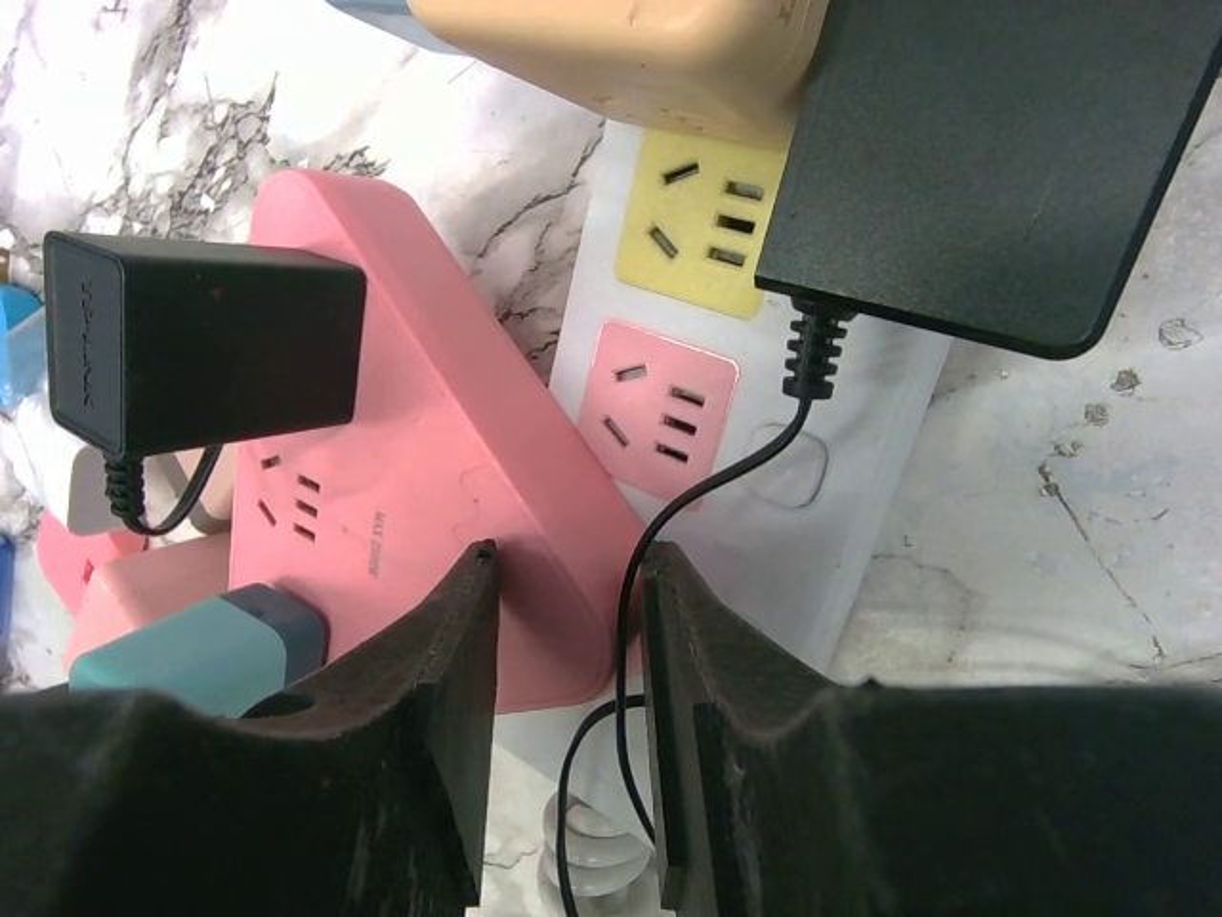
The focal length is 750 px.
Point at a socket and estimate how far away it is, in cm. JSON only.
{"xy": [655, 409], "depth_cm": 15.6}
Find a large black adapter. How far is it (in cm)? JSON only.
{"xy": [184, 344], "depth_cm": 12.5}
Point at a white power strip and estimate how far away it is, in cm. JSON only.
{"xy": [783, 539], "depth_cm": 15.3}
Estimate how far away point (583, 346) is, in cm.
16.3
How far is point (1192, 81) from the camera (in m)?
0.076
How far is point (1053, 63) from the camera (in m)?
0.081
